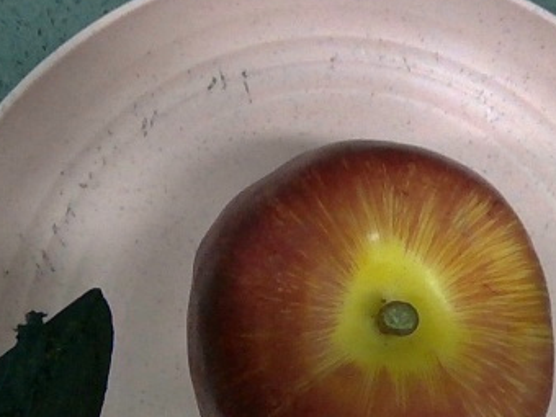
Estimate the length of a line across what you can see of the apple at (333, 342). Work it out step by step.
True size ≈ 6.6 cm
Endpoints: (188, 342), (551, 342)
Size in the image = 551 - 188 = 363 px
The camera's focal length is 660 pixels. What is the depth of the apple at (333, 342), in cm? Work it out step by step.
Distance = focal length × true size / size in the image = 660 × 6.6 / 363 = 12.0 cm
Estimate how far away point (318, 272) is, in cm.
11.5
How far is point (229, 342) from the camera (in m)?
0.112
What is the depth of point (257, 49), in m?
0.187
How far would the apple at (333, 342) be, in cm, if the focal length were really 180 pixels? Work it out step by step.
Distance = focal length × true size / size in the image = 180 × 6.6 / 363 = 3.3 cm
